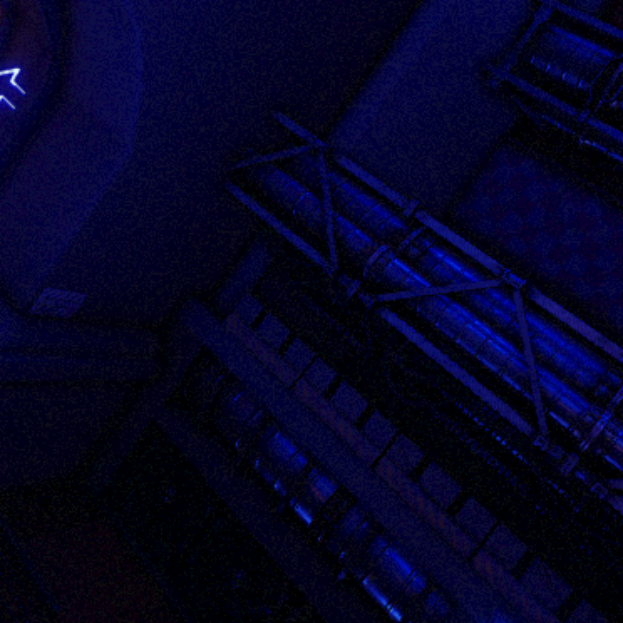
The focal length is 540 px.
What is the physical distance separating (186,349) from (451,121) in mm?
9022

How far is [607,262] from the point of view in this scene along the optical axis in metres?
12.5

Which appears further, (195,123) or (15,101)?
(15,101)

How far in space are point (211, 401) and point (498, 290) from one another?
24.3ft

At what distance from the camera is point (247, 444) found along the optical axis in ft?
43.1

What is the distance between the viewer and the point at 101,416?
14299 mm

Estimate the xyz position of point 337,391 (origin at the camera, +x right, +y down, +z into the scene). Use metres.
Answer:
(0.67, 1.73, 12.11)

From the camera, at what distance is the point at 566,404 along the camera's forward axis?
8.46 m

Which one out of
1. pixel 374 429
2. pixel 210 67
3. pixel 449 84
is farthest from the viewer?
pixel 449 84

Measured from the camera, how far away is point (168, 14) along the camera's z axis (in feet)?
30.2

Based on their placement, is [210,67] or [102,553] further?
[102,553]

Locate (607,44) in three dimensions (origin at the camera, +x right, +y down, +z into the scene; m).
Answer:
(8.39, -7.61, 13.58)

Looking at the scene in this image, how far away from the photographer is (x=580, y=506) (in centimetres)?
1041

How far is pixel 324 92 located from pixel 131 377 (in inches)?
322

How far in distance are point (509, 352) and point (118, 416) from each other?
33.4ft

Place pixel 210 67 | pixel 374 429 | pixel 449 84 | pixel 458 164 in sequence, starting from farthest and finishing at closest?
pixel 458 164 → pixel 449 84 → pixel 374 429 → pixel 210 67

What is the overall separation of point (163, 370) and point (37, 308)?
3621 mm

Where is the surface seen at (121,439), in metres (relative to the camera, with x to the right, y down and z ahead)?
(-4.59, 3.15, 14.76)

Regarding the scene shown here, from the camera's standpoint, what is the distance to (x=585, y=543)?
399 inches

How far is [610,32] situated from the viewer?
11.6 meters

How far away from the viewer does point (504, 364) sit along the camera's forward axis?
355 inches

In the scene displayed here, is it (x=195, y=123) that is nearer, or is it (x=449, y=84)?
(x=195, y=123)

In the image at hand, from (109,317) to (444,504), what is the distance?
27.3ft
